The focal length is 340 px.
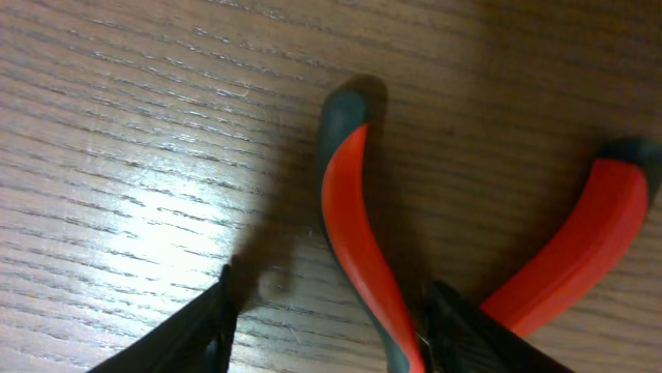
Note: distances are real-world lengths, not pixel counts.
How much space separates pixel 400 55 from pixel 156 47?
0.06 m

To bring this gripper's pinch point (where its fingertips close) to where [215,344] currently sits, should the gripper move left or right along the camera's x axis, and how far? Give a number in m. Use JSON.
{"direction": "left", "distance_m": 0.028}

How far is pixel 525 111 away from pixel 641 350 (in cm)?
8.6

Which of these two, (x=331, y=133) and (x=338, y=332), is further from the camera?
(x=338, y=332)

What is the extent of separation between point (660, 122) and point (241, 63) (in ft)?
0.36

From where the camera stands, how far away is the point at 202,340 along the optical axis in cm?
7.4

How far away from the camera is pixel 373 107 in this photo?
0.09 m

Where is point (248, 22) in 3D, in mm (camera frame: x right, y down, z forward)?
(-19, -39, 80)

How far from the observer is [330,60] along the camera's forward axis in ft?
0.27

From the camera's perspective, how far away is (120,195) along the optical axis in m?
0.09

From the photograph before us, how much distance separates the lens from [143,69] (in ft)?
0.27

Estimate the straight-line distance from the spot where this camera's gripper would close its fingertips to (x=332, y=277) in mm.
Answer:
9

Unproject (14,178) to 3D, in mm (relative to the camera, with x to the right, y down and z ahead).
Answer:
(-83, -2, 88)

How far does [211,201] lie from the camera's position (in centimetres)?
9.0

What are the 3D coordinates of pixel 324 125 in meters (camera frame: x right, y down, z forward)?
(-0.001, -0.014, 0.082)

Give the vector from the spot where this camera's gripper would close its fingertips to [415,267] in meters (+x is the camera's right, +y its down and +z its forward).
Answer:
(0.025, -0.011, 0.001)

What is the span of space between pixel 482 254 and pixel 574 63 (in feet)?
0.18

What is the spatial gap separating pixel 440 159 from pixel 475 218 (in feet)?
0.07

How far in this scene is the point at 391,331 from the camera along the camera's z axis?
8.6 centimetres

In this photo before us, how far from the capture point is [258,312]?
9.9 cm

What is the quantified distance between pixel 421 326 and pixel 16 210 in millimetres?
118

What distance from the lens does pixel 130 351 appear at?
0.193 ft
